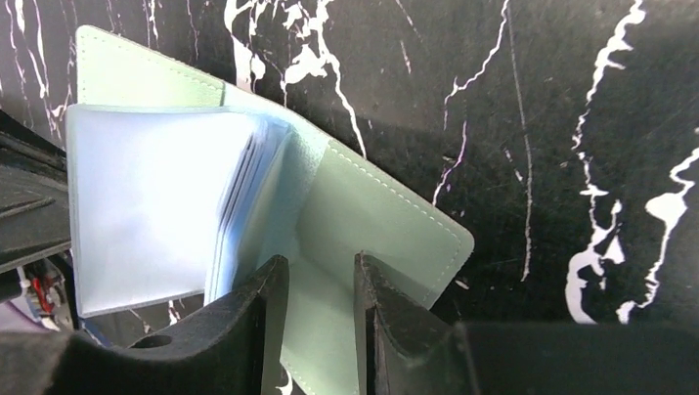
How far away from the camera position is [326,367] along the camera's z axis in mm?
177

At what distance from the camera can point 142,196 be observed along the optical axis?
15.1 cm

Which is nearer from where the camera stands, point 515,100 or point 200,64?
point 515,100

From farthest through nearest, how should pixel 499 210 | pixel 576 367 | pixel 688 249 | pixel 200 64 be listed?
pixel 200 64 > pixel 499 210 > pixel 688 249 > pixel 576 367

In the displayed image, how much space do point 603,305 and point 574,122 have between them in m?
0.05

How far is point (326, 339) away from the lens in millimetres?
173

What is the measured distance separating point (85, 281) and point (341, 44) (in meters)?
0.12

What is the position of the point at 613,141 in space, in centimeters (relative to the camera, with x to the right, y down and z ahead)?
(6.2, -1.3, 10.0)

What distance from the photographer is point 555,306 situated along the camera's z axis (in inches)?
4.64

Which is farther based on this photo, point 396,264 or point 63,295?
point 63,295

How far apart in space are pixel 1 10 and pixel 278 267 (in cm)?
30.8

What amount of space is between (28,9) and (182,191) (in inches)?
8.42

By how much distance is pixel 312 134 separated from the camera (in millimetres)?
151

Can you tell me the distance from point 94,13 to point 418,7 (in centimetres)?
18.9

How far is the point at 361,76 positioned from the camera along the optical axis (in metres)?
0.14

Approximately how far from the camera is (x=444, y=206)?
0.13m

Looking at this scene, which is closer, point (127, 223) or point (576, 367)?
point (576, 367)

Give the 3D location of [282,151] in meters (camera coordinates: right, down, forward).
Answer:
(-0.025, -0.017, 0.159)

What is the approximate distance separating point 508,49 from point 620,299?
2.75 inches

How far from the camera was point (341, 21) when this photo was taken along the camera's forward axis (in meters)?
0.14

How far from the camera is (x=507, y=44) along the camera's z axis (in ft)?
0.36

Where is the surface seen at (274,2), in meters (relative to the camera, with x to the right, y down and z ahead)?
(-0.026, -0.068, 0.149)

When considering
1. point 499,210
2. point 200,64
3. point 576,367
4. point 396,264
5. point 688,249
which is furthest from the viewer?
point 200,64
